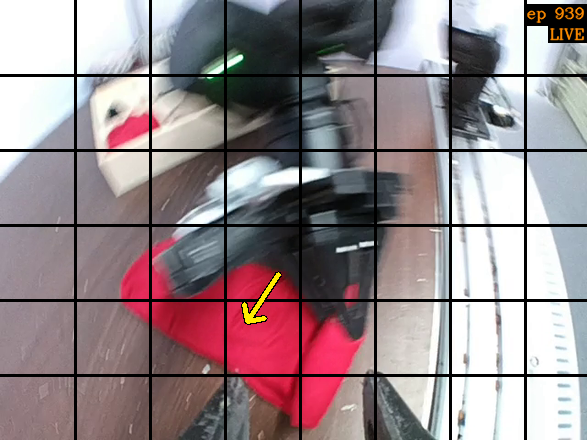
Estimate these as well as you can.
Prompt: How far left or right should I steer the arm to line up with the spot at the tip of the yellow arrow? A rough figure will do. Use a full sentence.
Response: Centering the tool tip on the spot at the tip of the yellow arrow calls for a sideways translation of 4 centimeters to the left.

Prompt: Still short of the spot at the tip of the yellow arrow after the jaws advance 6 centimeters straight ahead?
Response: yep

